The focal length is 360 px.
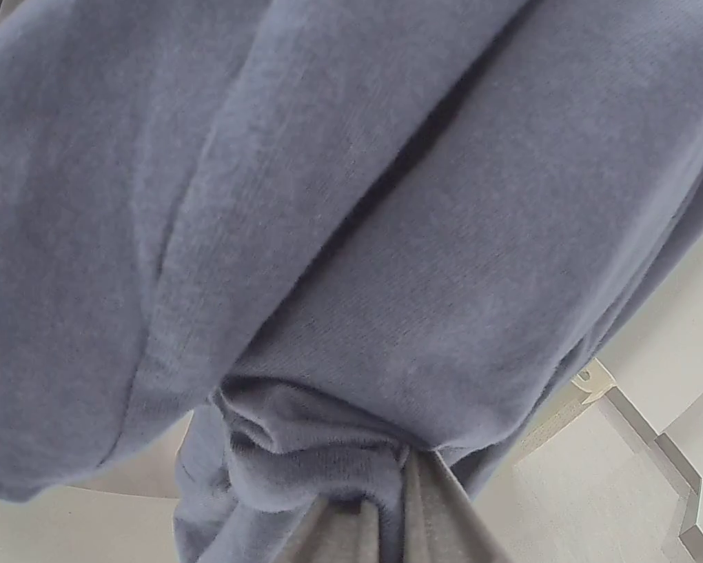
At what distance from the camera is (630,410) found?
1697 mm

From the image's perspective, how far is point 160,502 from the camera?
0.387m

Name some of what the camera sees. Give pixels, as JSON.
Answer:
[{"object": "garment", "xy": [313, 136]}]

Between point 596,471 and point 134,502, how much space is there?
4.673 ft

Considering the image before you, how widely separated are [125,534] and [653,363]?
2.382m

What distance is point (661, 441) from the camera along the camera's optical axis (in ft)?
5.311

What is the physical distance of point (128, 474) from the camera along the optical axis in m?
0.335

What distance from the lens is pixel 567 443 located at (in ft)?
3.714

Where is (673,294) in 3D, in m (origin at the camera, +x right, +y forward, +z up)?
(1.827, 1.588, -0.110)

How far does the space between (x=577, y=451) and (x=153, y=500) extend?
1.352 m

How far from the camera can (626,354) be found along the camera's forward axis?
5.732 feet

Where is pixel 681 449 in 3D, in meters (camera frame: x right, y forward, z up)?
(1.967, 1.545, -1.079)

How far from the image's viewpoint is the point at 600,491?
38.21 inches

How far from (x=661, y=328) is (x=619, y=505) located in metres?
1.191

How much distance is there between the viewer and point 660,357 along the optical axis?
1.610m

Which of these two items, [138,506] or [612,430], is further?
[612,430]

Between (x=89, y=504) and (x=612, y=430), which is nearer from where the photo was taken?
(x=89, y=504)
